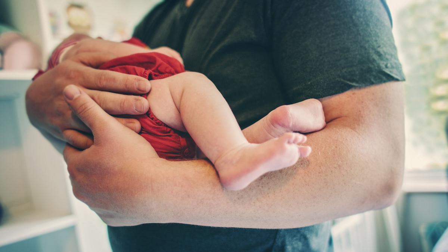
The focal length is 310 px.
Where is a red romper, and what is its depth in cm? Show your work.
Pixel: (148, 121)
Edge pixels: (131, 39), (177, 158)
Size in pixels = sqrt((177 - 131)^2 + (158 - 39)^2) = 128 px
Real size ≈ 13.0 cm
Depth = focal length * real size / size in pixels = 310 * 13.0 / 128 = 31.5 cm
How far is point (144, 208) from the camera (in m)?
0.275
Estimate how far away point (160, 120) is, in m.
0.311
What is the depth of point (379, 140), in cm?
26.3
